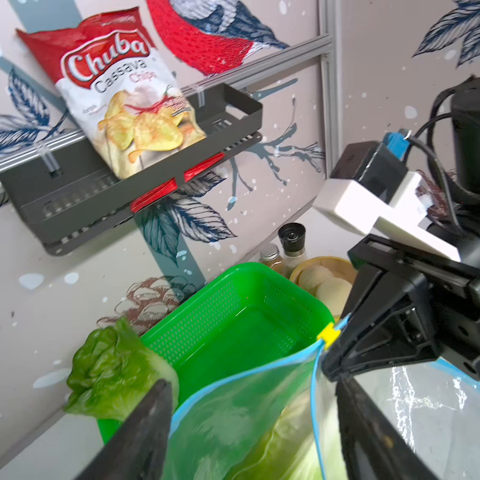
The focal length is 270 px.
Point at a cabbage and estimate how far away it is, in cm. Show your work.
Location: (117, 367)
Opposite edges: (72, 363), (176, 376)
Size in the image = sqrt((176 - 72)^2 + (376 - 363)^2) = 105 px
Physical size: about 16.3 cm
Depth = focal length * physical size / size in the image = 270 * 16.3 / 105 = 41.9 cm
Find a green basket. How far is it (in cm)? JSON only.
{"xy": [250, 319], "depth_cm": 60.2}
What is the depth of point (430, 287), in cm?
17.4
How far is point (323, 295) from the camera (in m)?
0.508
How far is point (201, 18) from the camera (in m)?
0.540
